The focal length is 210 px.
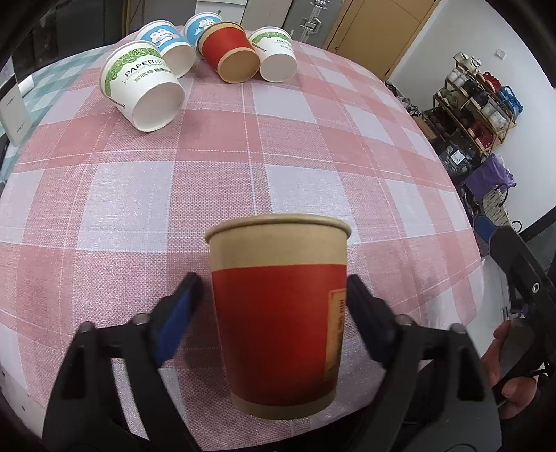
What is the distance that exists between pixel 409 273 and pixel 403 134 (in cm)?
28.1

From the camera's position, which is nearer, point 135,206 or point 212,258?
point 212,258

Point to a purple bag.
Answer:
[490,177]

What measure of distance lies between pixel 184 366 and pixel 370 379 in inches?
5.43

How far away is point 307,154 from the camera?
20.5cm

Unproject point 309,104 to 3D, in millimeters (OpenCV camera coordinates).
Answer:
(50, -156, 257)

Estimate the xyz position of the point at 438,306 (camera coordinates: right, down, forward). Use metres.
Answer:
(0.188, 0.098, 0.173)

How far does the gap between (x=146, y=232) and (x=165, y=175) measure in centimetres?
4.8

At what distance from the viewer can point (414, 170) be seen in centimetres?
27.3

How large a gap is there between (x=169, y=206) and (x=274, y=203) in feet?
0.261

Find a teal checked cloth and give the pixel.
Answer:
(52, 83)

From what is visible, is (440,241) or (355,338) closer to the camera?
(355,338)

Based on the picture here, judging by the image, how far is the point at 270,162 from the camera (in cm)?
18.5

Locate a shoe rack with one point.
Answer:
(480, 104)

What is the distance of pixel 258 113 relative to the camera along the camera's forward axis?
0.706 ft

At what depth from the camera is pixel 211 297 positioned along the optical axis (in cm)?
12.3

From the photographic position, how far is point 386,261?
176 millimetres

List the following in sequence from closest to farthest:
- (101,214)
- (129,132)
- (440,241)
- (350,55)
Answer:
1. (101,214)
2. (129,132)
3. (440,241)
4. (350,55)

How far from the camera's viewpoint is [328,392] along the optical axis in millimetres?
74

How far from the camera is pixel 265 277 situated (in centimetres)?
7.6
